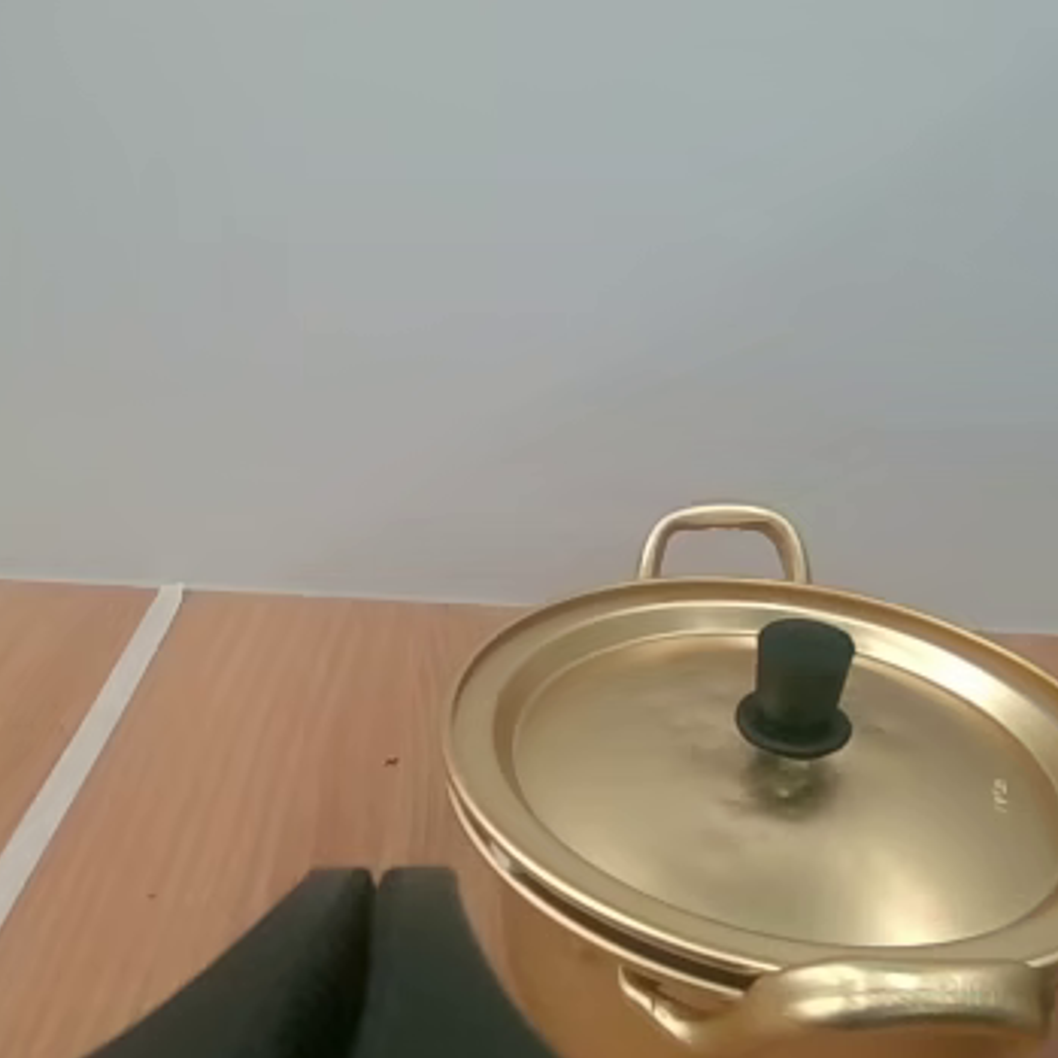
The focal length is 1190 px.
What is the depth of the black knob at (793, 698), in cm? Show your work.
True size ≈ 3.3 cm
Edges: (791, 756), (796, 619)
Size in the image = √((796 - 791)² + (756 - 619)²) = 137 px
Depth = focal length · true size / size in the image = 1190 · 3.3 / 137 = 28.7 cm
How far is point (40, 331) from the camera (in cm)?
45.3
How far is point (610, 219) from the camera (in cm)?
42.4
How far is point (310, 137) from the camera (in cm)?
41.4
